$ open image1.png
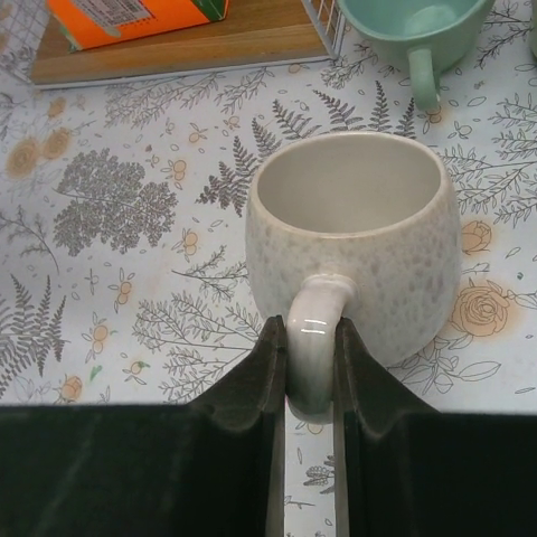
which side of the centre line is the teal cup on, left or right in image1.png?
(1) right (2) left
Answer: 1
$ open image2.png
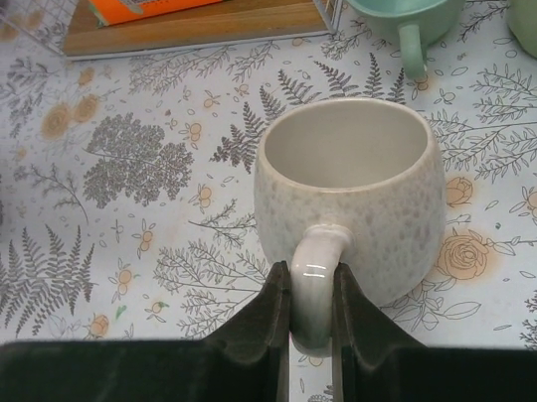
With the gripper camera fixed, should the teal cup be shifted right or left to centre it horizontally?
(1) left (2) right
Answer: 1
